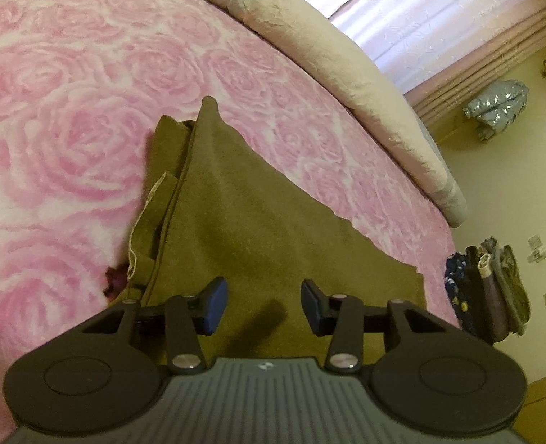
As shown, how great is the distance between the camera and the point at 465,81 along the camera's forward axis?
1460 mm

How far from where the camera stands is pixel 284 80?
46.3cm

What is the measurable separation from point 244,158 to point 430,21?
1976 mm

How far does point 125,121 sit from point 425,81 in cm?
210.4

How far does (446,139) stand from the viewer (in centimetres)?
190.4

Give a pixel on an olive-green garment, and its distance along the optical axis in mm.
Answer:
[235, 220], 177 mm

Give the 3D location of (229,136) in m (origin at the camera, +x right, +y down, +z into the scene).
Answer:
(-0.036, -0.071, 0.216)

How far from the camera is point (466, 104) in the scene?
1.535 m

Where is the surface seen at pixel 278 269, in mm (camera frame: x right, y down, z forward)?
(4, 33, 188)

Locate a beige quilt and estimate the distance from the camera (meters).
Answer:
(361, 83), 0.610 meters

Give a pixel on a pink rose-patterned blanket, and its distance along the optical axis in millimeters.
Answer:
(73, 115), 148 millimeters

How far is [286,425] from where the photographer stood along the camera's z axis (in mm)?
42

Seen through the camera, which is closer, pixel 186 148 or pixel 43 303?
pixel 43 303

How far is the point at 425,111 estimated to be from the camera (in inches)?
68.75

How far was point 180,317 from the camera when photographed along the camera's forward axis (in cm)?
8.2

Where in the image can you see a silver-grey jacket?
(497, 104)

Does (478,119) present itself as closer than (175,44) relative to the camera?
No

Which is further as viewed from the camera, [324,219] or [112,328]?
[324,219]

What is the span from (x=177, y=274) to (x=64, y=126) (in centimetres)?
13.7

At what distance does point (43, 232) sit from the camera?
0.361 ft

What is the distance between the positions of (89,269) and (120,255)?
0.073 ft
